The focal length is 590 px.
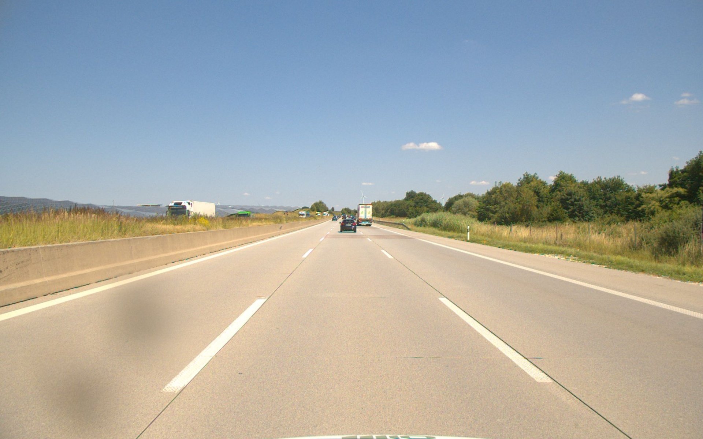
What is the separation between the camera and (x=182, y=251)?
2134 cm

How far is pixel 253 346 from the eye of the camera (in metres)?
7.09

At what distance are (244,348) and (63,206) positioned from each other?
9.34 m

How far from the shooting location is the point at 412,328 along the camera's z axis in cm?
828

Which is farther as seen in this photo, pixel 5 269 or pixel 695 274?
pixel 695 274

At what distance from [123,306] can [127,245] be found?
21.2ft

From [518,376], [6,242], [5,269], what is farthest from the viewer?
[6,242]

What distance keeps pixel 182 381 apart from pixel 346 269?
12.4 m

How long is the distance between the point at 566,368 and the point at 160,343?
186 inches

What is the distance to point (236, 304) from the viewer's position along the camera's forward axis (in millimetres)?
10449

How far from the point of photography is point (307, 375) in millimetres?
5775

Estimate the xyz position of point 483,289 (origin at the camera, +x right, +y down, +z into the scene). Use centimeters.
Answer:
(275, 154, 1292)

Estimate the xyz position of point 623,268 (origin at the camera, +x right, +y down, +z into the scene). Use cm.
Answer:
(891, 167, 1976)

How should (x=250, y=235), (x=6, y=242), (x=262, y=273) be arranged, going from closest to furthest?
(x=6, y=242) → (x=262, y=273) → (x=250, y=235)

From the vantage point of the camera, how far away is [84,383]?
5450mm

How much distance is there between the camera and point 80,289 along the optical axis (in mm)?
12396

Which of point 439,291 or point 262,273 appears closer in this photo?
point 439,291

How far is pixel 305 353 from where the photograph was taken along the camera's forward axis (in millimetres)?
6703

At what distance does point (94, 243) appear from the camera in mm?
14028

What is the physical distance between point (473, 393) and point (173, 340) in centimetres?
392

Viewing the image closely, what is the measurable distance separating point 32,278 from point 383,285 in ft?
23.6

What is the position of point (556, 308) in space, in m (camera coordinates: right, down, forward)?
(3.45, 1.53, 10.22)
